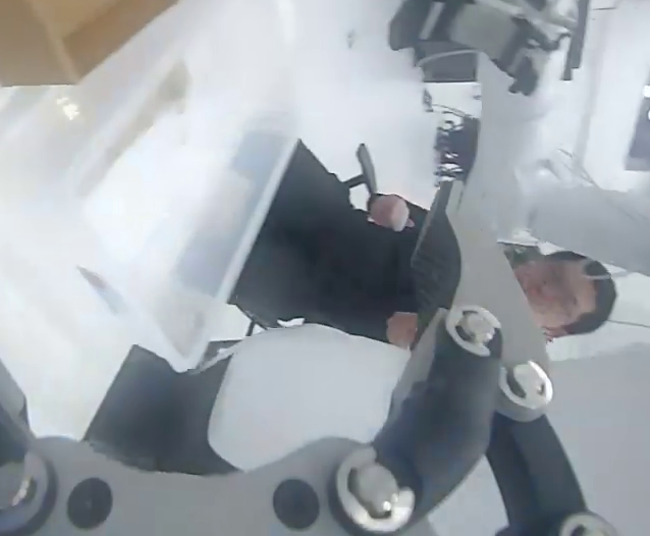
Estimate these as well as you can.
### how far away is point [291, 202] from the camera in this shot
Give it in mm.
The camera is 1266 mm from point [291, 202].

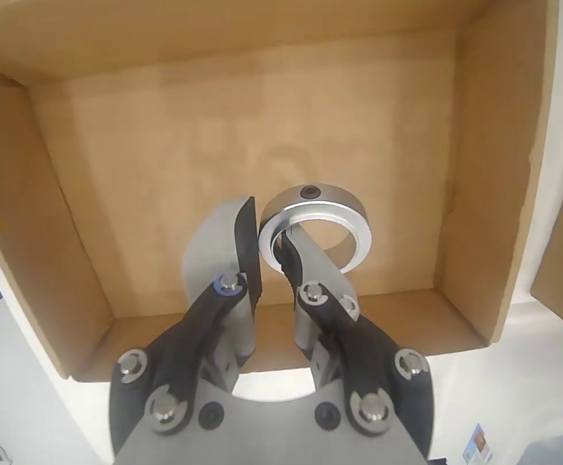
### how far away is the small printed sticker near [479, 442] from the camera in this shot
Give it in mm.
The camera is 242 mm from the small printed sticker near [479, 442].

